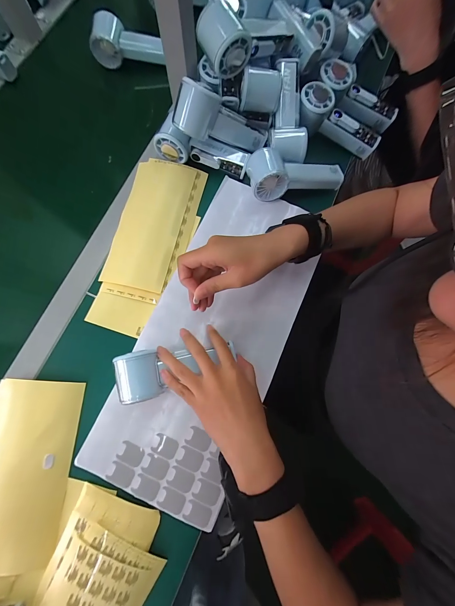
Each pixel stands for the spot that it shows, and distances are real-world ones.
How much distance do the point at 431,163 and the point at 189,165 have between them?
0.523m

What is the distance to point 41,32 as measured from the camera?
1.638 feet

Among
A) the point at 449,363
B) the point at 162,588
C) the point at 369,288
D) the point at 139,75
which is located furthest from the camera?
the point at 139,75

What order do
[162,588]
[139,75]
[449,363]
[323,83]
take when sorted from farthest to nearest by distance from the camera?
1. [139,75]
2. [323,83]
3. [162,588]
4. [449,363]

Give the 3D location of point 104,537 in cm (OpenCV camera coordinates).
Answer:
(-15.1, 28.8, 31.9)

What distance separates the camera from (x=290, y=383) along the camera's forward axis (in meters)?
0.543

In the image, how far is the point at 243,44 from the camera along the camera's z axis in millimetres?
347

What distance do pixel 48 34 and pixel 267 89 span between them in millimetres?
479

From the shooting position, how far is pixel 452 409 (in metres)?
0.199

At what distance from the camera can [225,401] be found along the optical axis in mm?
291

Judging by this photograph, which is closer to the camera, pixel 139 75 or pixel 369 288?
pixel 369 288

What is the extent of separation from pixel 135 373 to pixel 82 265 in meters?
0.228

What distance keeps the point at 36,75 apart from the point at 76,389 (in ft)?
2.212

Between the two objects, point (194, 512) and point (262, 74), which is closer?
point (194, 512)

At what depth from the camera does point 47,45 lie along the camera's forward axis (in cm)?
53.2

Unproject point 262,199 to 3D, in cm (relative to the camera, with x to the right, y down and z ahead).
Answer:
(5.7, -16.8, 42.4)

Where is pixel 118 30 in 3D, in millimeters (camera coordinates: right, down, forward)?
(-190, -475, 455)

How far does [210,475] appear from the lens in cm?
34.3

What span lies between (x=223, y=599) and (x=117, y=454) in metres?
0.250

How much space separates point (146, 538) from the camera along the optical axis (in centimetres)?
32.8

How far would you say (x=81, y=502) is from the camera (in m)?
0.335

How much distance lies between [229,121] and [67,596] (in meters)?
0.656

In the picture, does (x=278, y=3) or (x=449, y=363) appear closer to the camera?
(x=449, y=363)
